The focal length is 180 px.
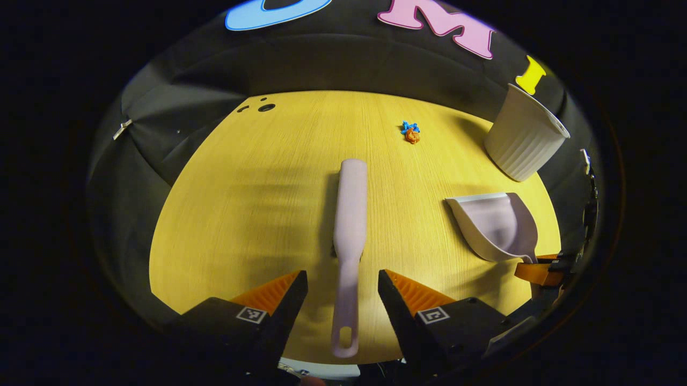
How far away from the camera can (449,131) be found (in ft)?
1.223

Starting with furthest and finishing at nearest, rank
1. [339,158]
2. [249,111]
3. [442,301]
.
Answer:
[249,111], [339,158], [442,301]

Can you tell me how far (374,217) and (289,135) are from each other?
256 mm

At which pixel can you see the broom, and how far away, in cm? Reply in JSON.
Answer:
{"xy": [349, 235], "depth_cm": 16.0}

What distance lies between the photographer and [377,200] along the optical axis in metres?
0.253

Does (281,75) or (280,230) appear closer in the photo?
(280,230)

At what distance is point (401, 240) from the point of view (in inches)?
8.60

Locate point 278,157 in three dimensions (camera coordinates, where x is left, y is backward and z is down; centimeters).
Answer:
(11.9, -29.3, -8.1)

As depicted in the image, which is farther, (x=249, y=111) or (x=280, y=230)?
(x=249, y=111)

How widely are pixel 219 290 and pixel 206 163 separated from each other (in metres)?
0.294

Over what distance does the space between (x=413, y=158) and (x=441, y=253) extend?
0.202 metres

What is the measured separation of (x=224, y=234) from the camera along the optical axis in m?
0.207

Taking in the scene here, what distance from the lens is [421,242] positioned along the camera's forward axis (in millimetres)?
217

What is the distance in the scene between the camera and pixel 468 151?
331 millimetres

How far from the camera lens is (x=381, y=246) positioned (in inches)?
8.42

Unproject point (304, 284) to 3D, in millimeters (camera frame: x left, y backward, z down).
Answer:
(33, -126, 86)

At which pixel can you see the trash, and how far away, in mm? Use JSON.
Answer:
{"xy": [411, 132], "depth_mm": 324}

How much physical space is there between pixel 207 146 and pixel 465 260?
0.598m

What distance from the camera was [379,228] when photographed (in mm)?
229
